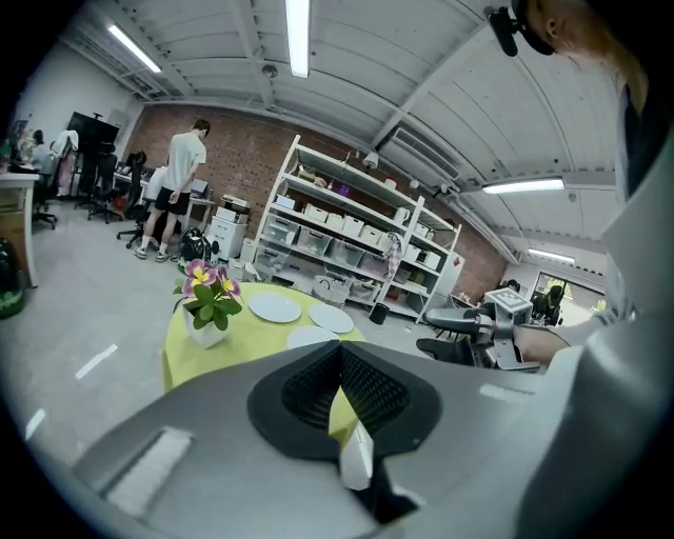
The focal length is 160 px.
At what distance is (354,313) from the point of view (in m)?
2.218

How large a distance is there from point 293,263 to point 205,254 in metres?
1.344

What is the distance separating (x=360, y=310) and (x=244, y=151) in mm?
3226

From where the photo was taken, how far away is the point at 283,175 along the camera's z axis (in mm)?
1768

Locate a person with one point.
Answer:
[180,179]

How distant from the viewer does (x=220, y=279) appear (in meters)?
0.207

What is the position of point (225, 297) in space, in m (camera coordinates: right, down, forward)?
(-0.179, 0.050, 0.219)

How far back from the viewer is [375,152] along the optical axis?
236.0 centimetres

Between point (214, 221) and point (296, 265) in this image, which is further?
point (296, 265)

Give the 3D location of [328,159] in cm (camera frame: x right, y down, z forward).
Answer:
(-14.5, -136.3, 181.6)

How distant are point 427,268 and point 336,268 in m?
1.491

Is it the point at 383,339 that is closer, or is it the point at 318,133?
the point at 383,339

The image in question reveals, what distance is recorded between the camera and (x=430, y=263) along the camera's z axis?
8.070 ft

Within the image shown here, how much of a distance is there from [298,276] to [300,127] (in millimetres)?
2504

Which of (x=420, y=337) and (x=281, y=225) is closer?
(x=281, y=225)

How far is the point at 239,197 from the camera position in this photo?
2237 mm

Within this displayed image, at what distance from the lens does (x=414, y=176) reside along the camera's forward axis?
258.2cm

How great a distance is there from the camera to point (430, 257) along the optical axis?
7.982 ft
